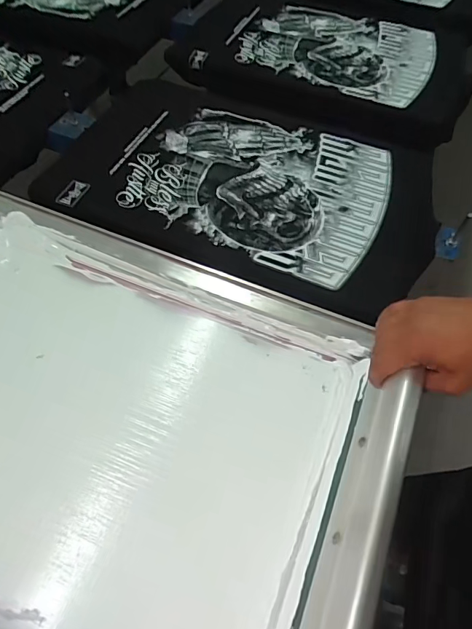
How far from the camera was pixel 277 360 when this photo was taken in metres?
0.57

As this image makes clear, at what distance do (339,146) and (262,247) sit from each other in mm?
306

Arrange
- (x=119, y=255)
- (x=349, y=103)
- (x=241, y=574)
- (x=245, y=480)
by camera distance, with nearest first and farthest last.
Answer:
(x=241, y=574) < (x=245, y=480) < (x=119, y=255) < (x=349, y=103)

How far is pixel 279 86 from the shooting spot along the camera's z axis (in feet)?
3.04

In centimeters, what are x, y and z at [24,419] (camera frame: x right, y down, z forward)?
(-25.7, 12.8, 52.0)

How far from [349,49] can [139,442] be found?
3.320 feet

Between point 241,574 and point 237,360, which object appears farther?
point 237,360

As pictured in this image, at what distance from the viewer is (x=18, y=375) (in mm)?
545

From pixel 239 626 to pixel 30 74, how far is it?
1.06 meters

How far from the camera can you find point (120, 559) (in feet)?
1.45

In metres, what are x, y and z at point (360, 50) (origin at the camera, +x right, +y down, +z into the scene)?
(0.290, -0.617, 1.003)

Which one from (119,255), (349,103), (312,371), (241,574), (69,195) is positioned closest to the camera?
(241,574)

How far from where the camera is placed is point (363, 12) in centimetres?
111.6

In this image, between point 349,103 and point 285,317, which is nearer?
point 285,317

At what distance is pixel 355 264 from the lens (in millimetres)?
653

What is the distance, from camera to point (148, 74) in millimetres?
1034

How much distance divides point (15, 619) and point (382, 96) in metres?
1.04

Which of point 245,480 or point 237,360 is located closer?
point 245,480

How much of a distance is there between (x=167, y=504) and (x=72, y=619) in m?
0.13

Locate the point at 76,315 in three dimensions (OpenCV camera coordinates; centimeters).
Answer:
(-22.0, 0.2, 59.4)

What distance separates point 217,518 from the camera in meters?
0.47

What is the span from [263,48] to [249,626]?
3.605 feet

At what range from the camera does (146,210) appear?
71.6cm
